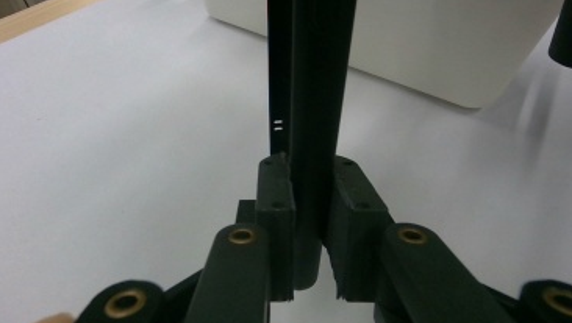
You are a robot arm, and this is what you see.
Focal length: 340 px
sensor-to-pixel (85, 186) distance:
20.2 centimeters
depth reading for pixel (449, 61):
23.1 centimeters
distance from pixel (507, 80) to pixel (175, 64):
24.9 centimeters
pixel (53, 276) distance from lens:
16.5 centimeters
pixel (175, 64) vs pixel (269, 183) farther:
pixel (175, 64)
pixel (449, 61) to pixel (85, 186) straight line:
24.8 centimeters
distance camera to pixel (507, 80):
22.4 centimeters
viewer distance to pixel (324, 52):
6.8 centimeters
